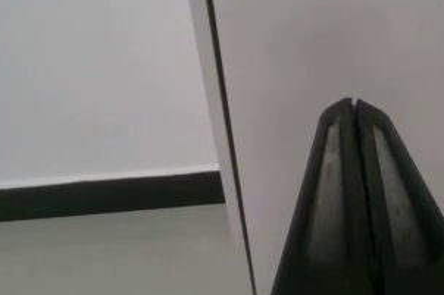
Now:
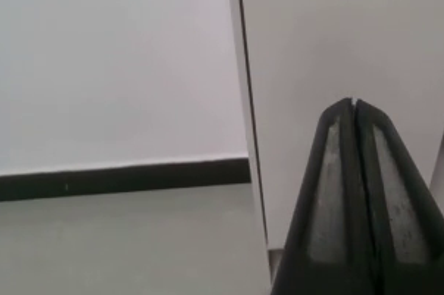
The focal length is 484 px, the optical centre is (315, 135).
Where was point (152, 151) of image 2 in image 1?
[101, 163]
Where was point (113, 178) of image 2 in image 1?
[52, 198]
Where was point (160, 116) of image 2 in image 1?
[109, 115]
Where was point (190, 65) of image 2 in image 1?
[144, 41]
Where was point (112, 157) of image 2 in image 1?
[47, 171]
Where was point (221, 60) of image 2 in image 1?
[188, 34]
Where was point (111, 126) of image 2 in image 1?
[40, 129]
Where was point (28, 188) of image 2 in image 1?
out of view
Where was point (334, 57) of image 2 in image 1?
out of view
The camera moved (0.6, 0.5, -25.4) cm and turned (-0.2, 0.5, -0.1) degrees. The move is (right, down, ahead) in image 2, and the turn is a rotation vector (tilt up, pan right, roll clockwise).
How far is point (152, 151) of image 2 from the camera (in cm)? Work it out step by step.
In image 1: (101, 163)
Lens distortion: small
Without the rotation = (101, 163) rotated by (0.2, -0.5, 0.1) degrees = (96, 161)
Parallax in x = 96 - 152 = -56 px
Pixels from centre = 96 - 315 = -219 px
Depth = (focal length × move right - pixels from centre × move ahead) / parallax = (484 × 0.6 - (-219) × (-25.4)) / (-56) = (290.4 - 5562.6) / (-56) = -5272.2 / (-56) = 94.1 cm
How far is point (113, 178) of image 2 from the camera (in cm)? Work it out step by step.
In image 1: (52, 198)
Lens distortion: small
Without the rotation = (52, 198) rotated by (0.2, -0.5, 0.1) degrees = (47, 196)
Parallax in x = 47 - 113 = -66 px
Pixels from centre = 47 - 315 = -268 px
Depth = (focal length × move right - pixels from centre × move ahead) / parallax = (484 × 0.6 - (-268) × (-25.4)) / (-66) = (290.4 - 6807.2) / (-66) = -6516.8 / (-66) = 98.7 cm
